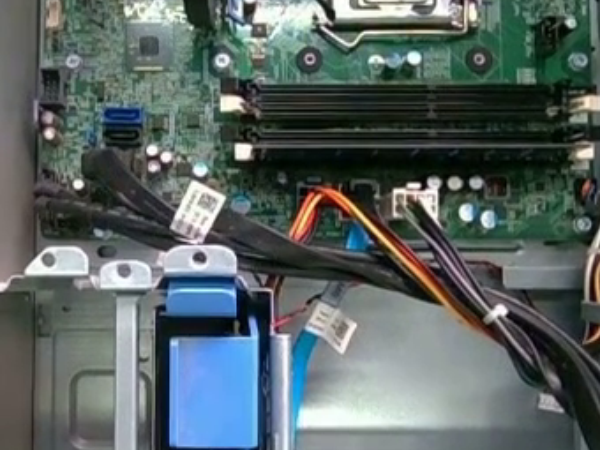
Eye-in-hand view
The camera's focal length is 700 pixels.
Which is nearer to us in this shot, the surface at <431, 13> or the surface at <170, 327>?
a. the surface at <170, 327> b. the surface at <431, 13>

a.

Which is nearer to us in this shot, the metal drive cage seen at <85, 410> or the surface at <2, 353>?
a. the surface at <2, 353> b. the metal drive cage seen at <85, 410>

a.

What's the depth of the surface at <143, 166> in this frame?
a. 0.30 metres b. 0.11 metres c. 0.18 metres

a.

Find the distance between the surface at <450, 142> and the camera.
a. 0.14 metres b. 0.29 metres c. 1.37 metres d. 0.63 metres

b.

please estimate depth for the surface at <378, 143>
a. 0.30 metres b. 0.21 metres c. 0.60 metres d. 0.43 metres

a.

